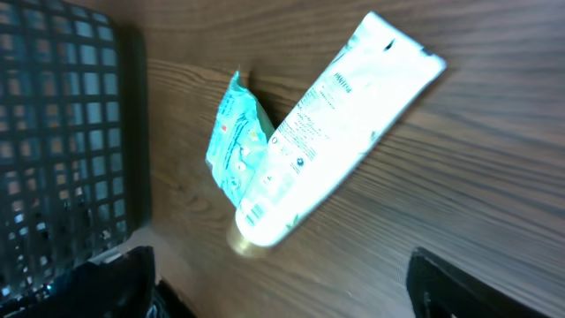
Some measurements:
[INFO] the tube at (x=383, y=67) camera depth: 158 mm
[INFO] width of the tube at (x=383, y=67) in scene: 60 mm
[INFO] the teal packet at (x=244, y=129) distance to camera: 244 mm
